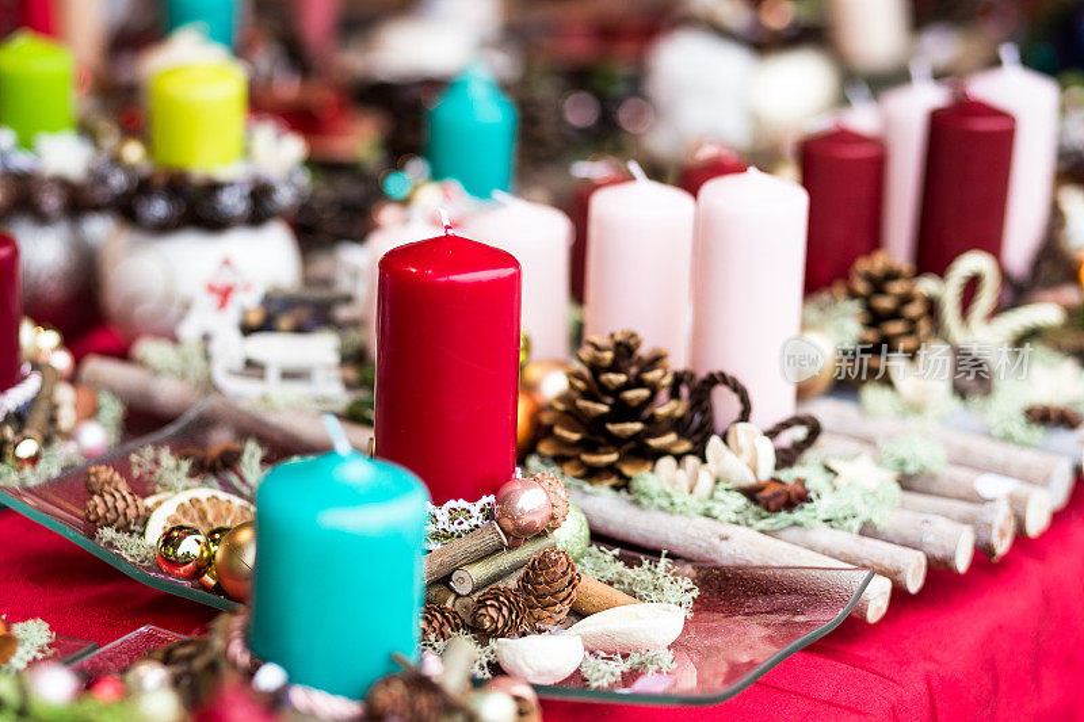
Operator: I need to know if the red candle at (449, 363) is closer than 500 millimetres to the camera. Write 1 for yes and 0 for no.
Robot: 0
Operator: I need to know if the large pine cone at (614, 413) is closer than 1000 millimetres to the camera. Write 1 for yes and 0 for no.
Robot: 1
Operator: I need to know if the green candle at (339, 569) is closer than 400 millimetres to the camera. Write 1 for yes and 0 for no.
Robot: 0
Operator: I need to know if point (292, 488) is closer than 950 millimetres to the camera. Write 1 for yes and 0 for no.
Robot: 1
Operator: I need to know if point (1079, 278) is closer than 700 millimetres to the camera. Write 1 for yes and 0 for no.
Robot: 0
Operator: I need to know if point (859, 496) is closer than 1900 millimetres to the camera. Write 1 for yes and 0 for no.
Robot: 1
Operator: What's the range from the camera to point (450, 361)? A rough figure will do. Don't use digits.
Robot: seven hundred sixty millimetres
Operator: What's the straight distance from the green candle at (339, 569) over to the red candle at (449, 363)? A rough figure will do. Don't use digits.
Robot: one hundred twenty-eight millimetres
